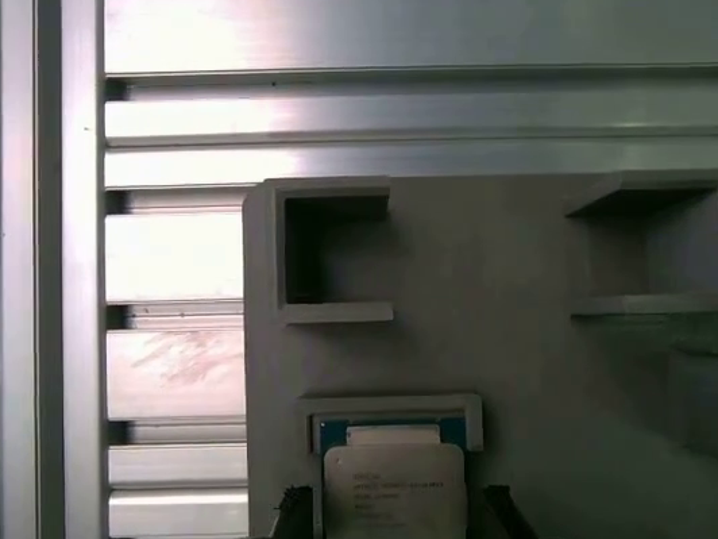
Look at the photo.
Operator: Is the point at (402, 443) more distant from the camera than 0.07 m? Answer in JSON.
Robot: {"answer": true}
